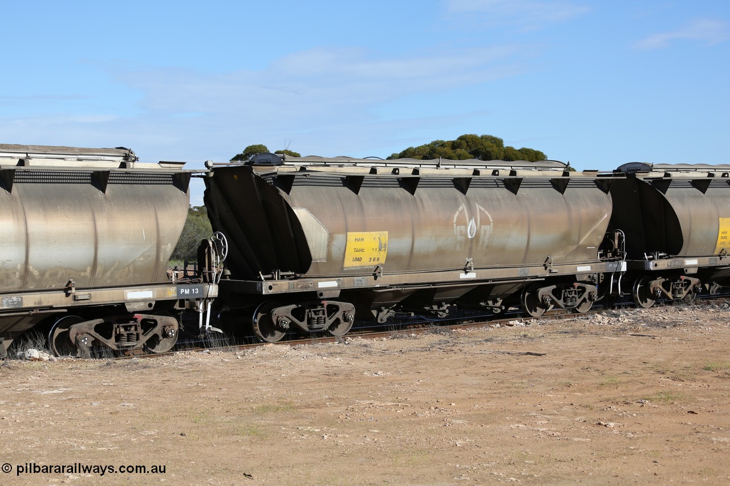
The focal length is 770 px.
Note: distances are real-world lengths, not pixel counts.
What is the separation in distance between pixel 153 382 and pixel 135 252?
9.11ft

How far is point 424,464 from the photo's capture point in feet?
22.5

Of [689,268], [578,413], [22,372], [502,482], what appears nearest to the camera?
[502,482]

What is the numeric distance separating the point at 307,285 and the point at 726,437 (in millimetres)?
7997

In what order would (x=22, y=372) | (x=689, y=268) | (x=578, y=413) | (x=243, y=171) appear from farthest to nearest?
(x=689, y=268) → (x=243, y=171) → (x=22, y=372) → (x=578, y=413)

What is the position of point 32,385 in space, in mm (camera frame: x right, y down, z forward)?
(-4344, 1861, 10023)

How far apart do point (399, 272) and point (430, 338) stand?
4.78 feet

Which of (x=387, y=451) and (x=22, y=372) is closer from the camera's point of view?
(x=387, y=451)

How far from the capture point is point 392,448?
7312 mm

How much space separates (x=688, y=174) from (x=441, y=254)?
8.81m

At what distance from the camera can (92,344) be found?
1271cm

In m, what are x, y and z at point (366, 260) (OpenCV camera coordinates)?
(0.04, 0.34, 14.80)

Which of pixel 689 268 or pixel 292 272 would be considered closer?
pixel 292 272

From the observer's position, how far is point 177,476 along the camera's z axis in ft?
21.0

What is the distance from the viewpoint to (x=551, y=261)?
1791cm

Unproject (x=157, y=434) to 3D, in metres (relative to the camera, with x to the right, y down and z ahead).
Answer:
(-2.06, 1.91, 7.63)

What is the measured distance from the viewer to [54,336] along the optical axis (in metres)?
12.2

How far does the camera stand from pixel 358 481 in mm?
6395

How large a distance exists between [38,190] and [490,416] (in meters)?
7.61

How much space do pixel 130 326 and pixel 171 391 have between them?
3.58 meters

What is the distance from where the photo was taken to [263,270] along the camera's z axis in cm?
1481

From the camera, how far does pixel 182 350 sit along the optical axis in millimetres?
13547
